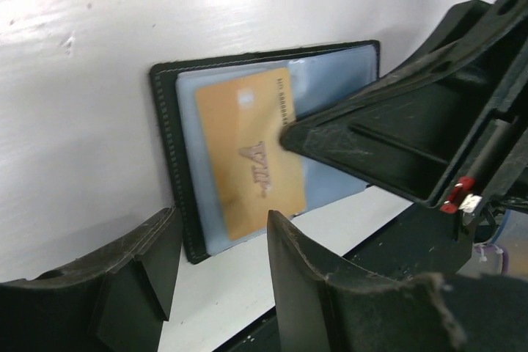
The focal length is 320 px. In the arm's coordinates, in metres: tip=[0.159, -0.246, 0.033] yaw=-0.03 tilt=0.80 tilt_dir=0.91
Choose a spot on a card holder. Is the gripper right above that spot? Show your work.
Card holder: at (165, 72)
Where the gripper would land: (205, 202)
Offset right in the image ~ -0.017 m
Offset up in the image ~ 0.064 m
Image right, in the arm's axes = (cos(yaw), sin(yaw)) = (cos(-0.03), sin(-0.03)) = (1.000, -0.030)
Image up, in the arm's axes = (-sin(yaw), cos(yaw)) = (0.030, 1.000)
Move = offset right * image right + offset up * image up = -0.017 * (1.000, -0.030) + 0.064 * (0.030, 1.000) = (-0.015, 0.065) m
New position = tip + move = (0.159, -0.246) + (-0.015, 0.065) = (0.144, -0.181) m
Distance to move = sqrt((-0.015)**2 + 0.065**2) = 0.067 m
Lined up (within 0.02 m)? 0.067 >= 0.02, so no
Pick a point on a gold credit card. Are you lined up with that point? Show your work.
Gold credit card: at (245, 104)
Where the gripper would land: (205, 202)
Offset right in the image ~ 0.023 m
Offset up in the image ~ 0.049 m
Image right, in the arm's axes = (cos(yaw), sin(yaw)) = (cos(-0.03), sin(-0.03)) = (1.000, -0.030)
Image up, in the arm's axes = (-sin(yaw), cos(yaw)) = (0.030, 1.000)
Move = offset right * image right + offset up * image up = 0.023 * (1.000, -0.030) + 0.049 * (0.030, 1.000) = (0.024, 0.048) m
New position = tip + move = (0.159, -0.246) + (0.024, 0.048) = (0.183, -0.198) m
Distance to move = sqrt(0.024**2 + 0.048**2) = 0.054 m
Lined up (within 0.02 m)? 0.054 >= 0.02, so no
